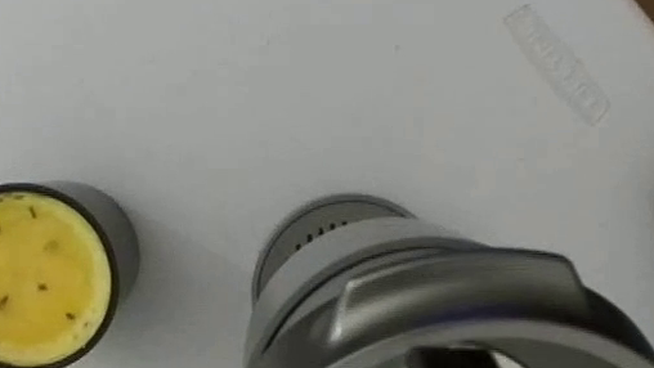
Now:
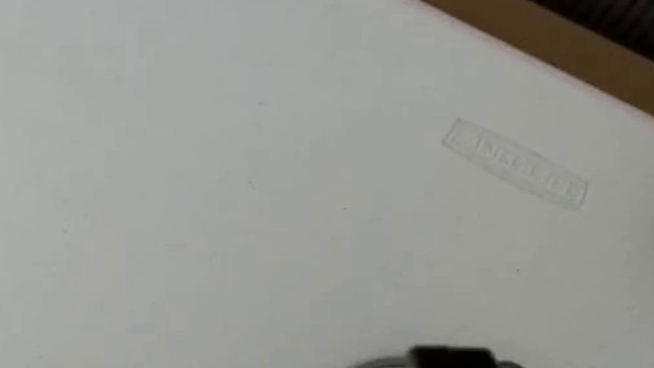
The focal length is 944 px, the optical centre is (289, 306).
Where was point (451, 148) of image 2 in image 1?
[508, 29]
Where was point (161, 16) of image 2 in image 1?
out of view
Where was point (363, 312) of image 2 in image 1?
[378, 145]
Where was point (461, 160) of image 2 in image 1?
[513, 43]
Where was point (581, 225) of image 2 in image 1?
[590, 139]
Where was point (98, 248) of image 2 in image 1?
[165, 2]
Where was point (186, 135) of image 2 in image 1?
out of view
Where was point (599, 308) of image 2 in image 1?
[575, 215]
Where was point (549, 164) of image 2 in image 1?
[585, 75]
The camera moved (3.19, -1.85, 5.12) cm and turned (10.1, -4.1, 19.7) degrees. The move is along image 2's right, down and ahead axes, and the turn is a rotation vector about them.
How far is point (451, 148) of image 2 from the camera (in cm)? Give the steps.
Match in image 1: (508, 29)
Lens distortion: small
Corrected for the turn = (508, 29) rotated by (-10.1, 4.1, -19.7) degrees = (492, 130)
Parallax in x = 492 - 451 = 41 px
Pixels from centre = 492 - 289 = 203 px
Depth = (focal length * move right - pixels from centre * move ahead) / parallax = (944 * 3.19 - 203 * 5.12) / 41 = (3011.36 - 1039.36) / 41 = 1972 / 41 = 48.1 cm
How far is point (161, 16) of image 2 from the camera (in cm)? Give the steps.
Match in image 1: out of view, so can't triangulate
Depth: about 48.8 cm
